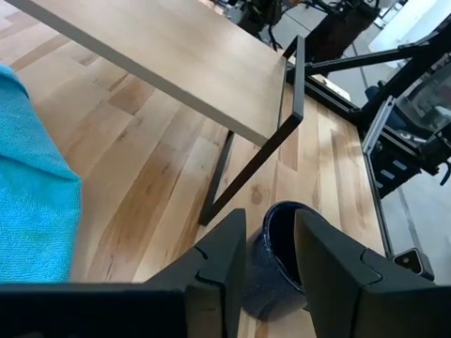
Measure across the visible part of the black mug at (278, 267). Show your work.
Real size ~ 12.0 cm
Edges: (271, 319), (288, 201)
Size in pixels = sqrt((288 - 271)**2 + (319 - 201)**2) = 119 px
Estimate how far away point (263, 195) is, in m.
0.437
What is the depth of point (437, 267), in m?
2.164
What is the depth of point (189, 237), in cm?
33.2
